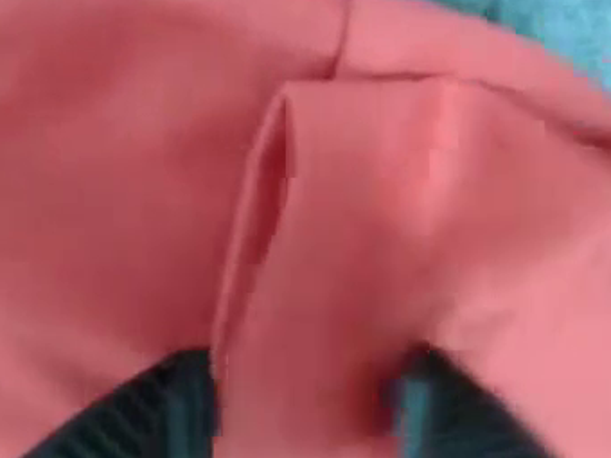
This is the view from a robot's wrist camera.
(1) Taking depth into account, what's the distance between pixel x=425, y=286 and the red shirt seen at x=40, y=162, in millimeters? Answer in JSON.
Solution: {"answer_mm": 59}
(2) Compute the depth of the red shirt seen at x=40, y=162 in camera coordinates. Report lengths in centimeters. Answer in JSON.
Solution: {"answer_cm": 11.5}
